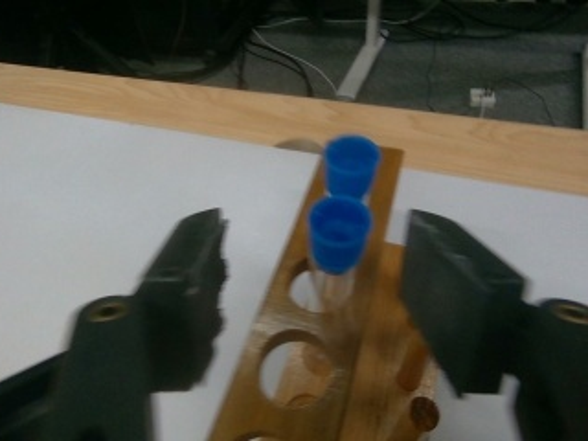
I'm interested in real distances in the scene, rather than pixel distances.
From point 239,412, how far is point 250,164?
0.715 ft

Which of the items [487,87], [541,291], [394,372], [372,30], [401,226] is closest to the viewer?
[394,372]

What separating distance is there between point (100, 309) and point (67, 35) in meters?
1.634

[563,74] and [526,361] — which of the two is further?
[563,74]

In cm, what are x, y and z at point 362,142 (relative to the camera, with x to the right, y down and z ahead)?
(2.0, -2.3, 12.1)

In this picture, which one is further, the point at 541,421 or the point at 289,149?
the point at 289,149

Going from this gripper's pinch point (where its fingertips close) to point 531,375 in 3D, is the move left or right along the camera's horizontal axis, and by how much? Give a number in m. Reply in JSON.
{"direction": "right", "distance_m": 0.035}

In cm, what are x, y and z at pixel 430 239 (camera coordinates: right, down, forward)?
(2.9, 0.4, 8.6)

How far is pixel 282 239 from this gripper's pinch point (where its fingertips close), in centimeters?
14.6

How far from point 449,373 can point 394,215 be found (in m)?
0.189

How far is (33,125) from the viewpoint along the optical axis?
36.8 centimetres

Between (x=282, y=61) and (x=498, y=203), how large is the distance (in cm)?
152.7

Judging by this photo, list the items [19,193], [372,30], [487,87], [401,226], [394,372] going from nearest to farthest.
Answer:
[394,372] → [401,226] → [19,193] → [487,87] → [372,30]

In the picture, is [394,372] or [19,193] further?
[19,193]

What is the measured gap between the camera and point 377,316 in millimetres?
205

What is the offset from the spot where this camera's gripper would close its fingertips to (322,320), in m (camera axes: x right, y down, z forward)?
(0.006, 0.026, 0.015)

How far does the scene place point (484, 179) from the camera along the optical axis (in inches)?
12.06

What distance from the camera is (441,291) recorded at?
0.082 metres

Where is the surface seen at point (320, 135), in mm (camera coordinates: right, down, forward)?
(23, -75, 354)

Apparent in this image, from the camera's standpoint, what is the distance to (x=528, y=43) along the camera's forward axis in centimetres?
154.8

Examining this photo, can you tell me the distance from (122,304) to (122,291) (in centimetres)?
19.4

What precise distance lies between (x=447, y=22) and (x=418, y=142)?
1649 millimetres

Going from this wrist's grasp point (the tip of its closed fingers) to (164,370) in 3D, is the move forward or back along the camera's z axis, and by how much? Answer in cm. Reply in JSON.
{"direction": "back", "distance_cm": 3.8}

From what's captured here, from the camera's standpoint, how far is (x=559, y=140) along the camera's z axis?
32.5 cm

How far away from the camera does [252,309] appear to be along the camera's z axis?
0.227 metres

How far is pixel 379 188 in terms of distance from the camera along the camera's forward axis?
16.4 cm

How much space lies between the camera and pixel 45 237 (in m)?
0.275
